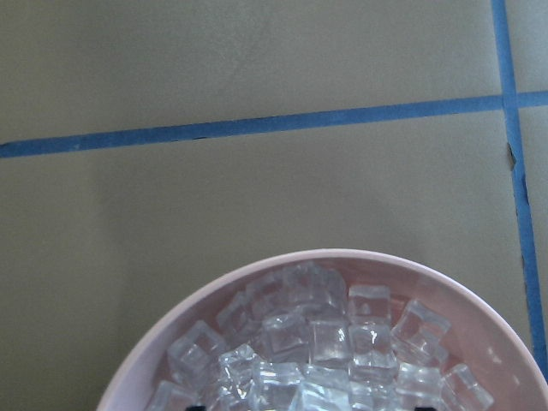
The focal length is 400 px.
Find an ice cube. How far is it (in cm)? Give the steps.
Location: (368, 300)
Edges: (348, 303), (390, 305)
Apparent size = sqrt((390 - 348)^2 + (305 - 303)^2) = 42 px
Physical size ≈ 2.2 cm
Depth = focal length * physical size / apparent size = 400 * 2.2 / 42 = 21.0 cm
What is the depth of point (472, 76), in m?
0.272
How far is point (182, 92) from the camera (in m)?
0.257
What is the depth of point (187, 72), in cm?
25.8
